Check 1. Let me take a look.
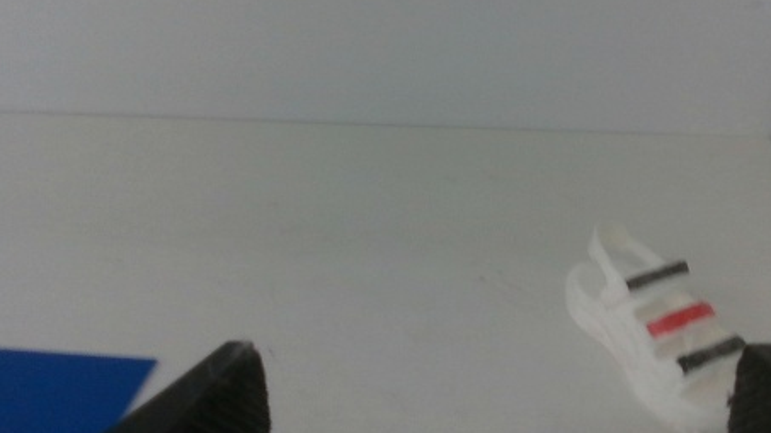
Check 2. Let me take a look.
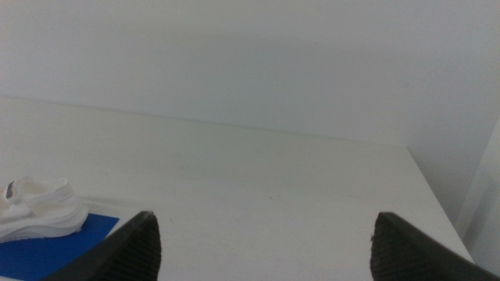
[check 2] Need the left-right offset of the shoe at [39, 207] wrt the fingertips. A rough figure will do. left 9 inches
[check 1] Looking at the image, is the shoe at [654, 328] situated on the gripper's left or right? right
